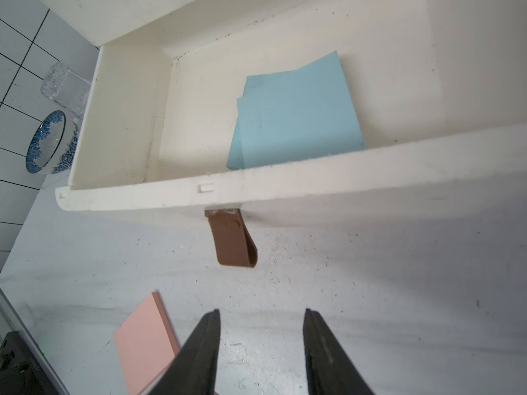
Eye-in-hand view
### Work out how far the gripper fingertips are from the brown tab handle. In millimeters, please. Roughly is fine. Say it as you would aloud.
Thirty-eight millimetres

